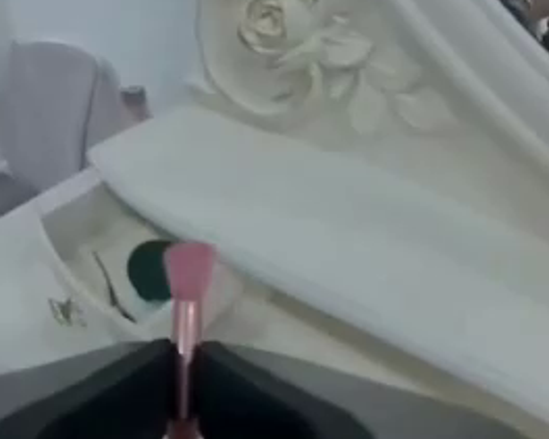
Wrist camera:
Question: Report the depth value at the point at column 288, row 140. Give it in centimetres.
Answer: Around 27.2 centimetres.

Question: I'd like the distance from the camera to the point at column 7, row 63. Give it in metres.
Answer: Maybe 0.570 metres.

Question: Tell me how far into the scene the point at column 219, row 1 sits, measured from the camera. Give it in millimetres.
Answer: 221 millimetres, roughly.

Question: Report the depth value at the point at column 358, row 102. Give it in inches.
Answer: Roughly 8.8 inches from the viewpoint.

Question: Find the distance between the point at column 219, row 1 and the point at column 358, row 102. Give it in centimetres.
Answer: Looks like 14.0 centimetres.

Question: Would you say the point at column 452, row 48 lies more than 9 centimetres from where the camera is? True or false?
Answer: true

